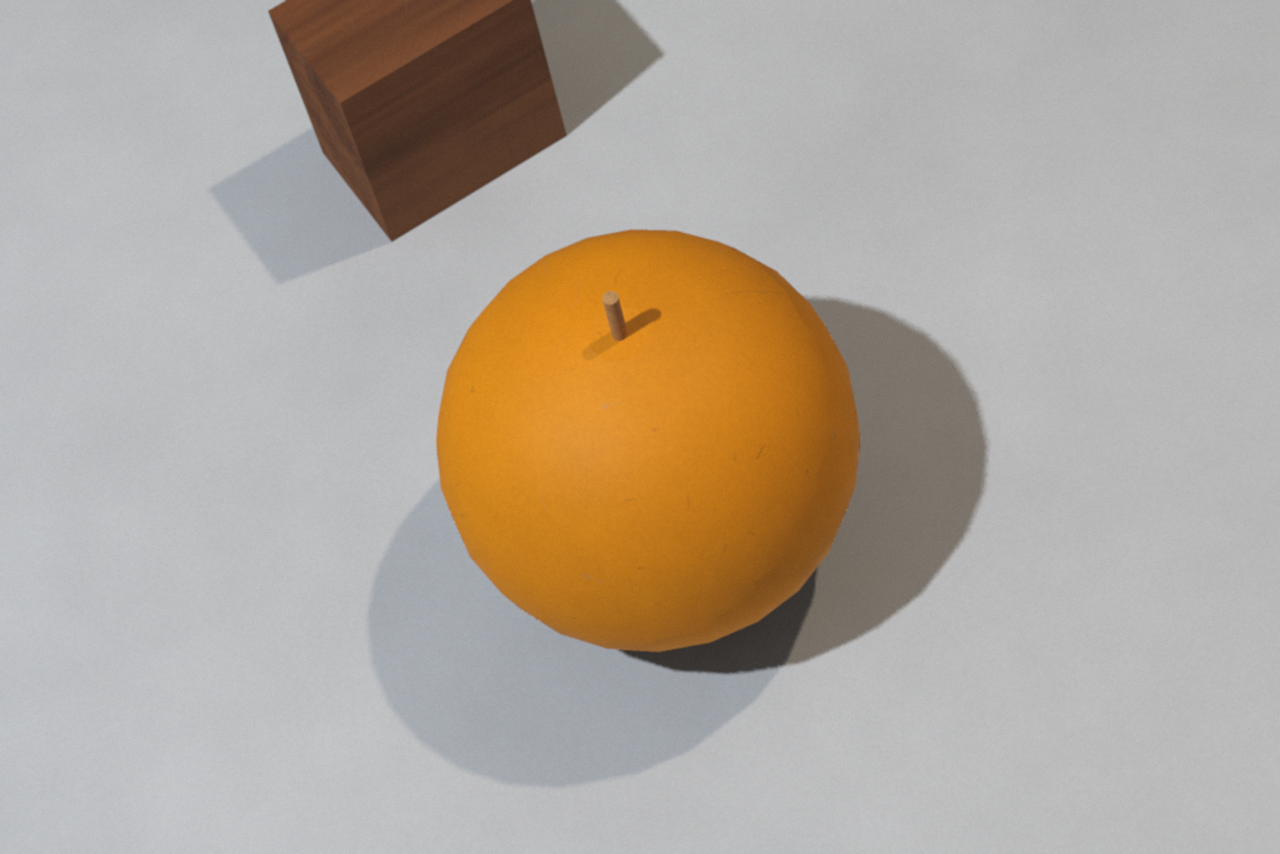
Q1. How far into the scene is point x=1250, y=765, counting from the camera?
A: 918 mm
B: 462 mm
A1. B

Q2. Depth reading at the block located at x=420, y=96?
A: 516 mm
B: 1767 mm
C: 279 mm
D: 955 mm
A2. A

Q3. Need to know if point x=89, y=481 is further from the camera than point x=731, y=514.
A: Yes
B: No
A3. A

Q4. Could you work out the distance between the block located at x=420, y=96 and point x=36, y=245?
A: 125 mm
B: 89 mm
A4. B

